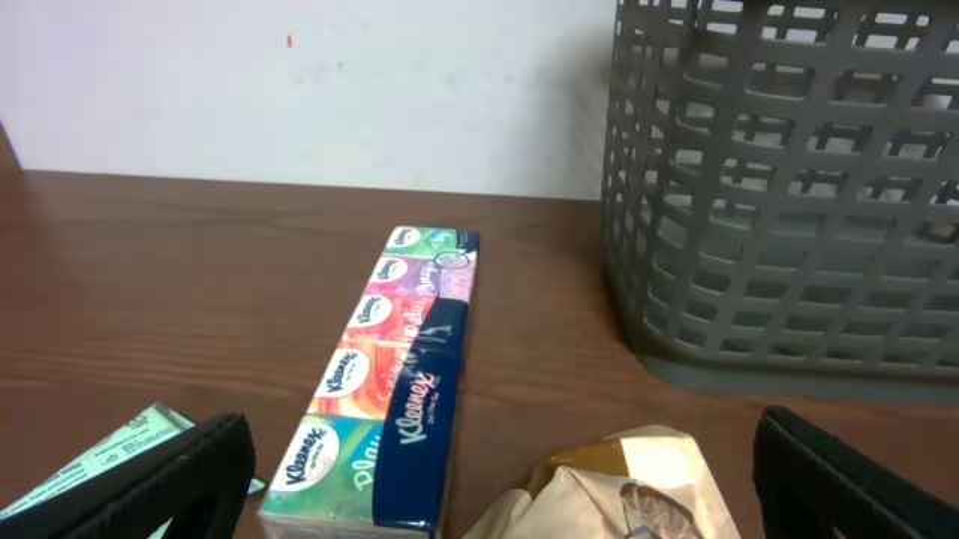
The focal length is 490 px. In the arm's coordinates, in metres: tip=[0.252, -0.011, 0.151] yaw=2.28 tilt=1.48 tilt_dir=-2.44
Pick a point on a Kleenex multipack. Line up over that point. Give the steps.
Kleenex multipack: at (399, 373)
Going straight down, the gripper lands: below the picture
Error right in the picture ≈ -0.038 m
Error up in the picture ≈ 0.132 m
Picture right, in the arm's axes = (cos(yaw), sin(yaw)) = (cos(2.28), sin(2.28)) = (-0.651, 0.759)
Picture up, in the arm's axes = (-sin(yaw), cos(yaw)) = (-0.759, -0.651)
Move = error right × picture right + error up × picture up = -0.038 × (-0.651, 0.759) + 0.132 × (-0.759, -0.651) = (-0.075, -0.115) m
Goal = tip + move = (0.252, -0.011) + (-0.075, -0.115) = (0.177, -0.126) m
Length of the move = √((-0.075)² + (-0.115)²) = 0.137 m
Lined up before the move (within 0.02 m)? 0.137 ≥ 0.02, so no
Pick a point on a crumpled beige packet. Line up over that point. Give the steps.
Crumpled beige packet: at (630, 487)
Going straight down, the gripper lands: below the picture
Error right in the picture ≈ 0.072 m
Error up in the picture ≈ 0.069 m
Picture right, in the arm's axes = (cos(yaw), sin(yaw)) = (cos(2.28), sin(2.28)) = (-0.651, 0.759)
Picture up, in the arm's axes = (-sin(yaw), cos(yaw)) = (-0.759, -0.651)
Move = error right × picture right + error up × picture up = 0.072 × (-0.651, 0.759) + 0.069 × (-0.759, -0.651) = (-0.099, 0.010) m
Goal = tip + move = (0.252, -0.011) + (-0.099, 0.010) = (0.153, -0.001) m
Length of the move = √((-0.099)² + 0.010²) = 0.100 m
Lined up before the move (within 0.02 m)? 0.100 ≥ 0.02, so no
